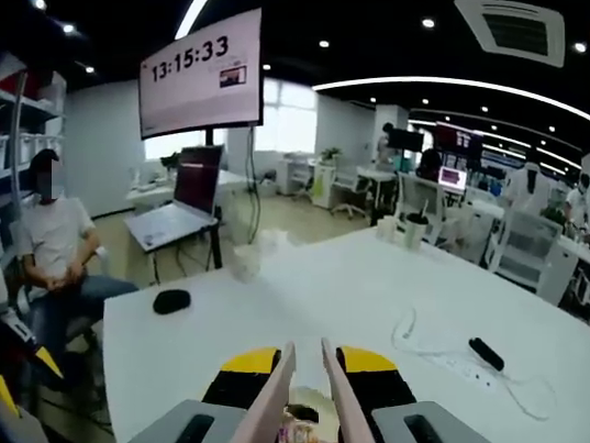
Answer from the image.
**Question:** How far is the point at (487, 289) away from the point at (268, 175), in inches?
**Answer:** The distance is about 189.4 inches.

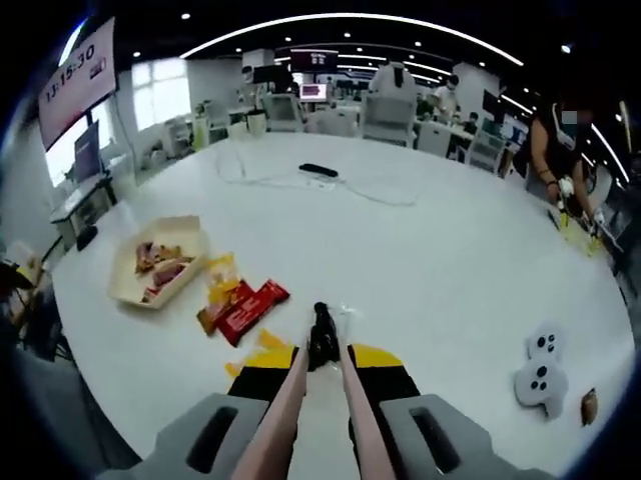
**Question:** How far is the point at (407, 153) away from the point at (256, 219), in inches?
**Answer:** The distance is about 27.8 inches.

